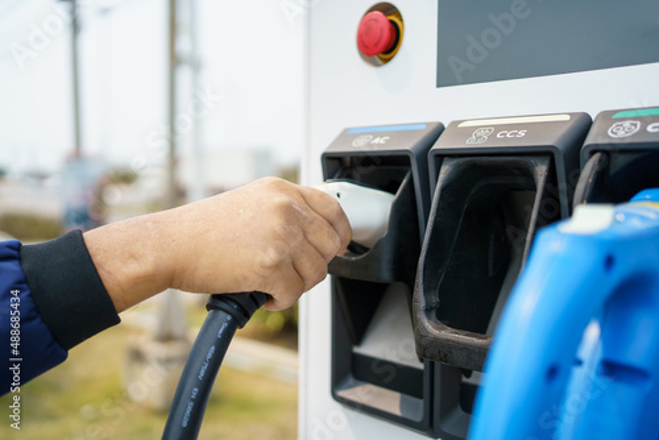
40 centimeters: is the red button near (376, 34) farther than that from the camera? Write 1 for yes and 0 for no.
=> 1
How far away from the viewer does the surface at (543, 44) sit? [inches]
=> 21.7 inches.
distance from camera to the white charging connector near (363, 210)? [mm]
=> 590 millimeters.
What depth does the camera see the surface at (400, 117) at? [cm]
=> 63.7 centimeters.
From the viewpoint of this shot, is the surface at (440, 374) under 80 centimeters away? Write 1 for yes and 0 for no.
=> 1
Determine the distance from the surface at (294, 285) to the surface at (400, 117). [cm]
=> 18.1 centimeters.
